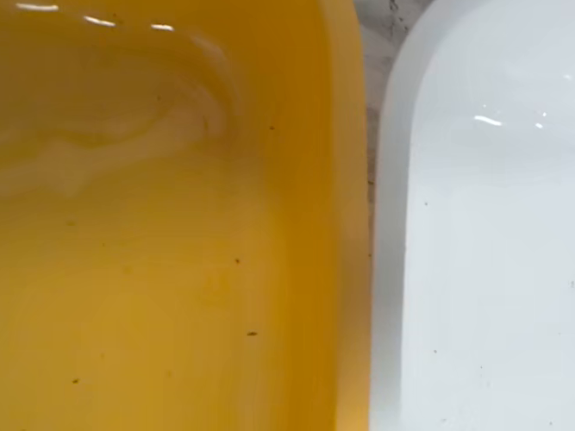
<question>The surface at <40, 399> is how far from the camera?
a. 6 centimeters b. 13 centimeters c. 9 centimeters d. 19 centimeters</question>
<answer>d</answer>
<question>What's the distance between the surface at <565, 286> and the surface at <552, 40>?
a. 9 centimeters b. 5 centimeters</question>
<answer>a</answer>
<question>How far is the surface at <547, 96> from where the picture was taken?
a. 30 centimeters b. 67 centimeters c. 45 centimeters d. 20 centimeters</question>
<answer>d</answer>
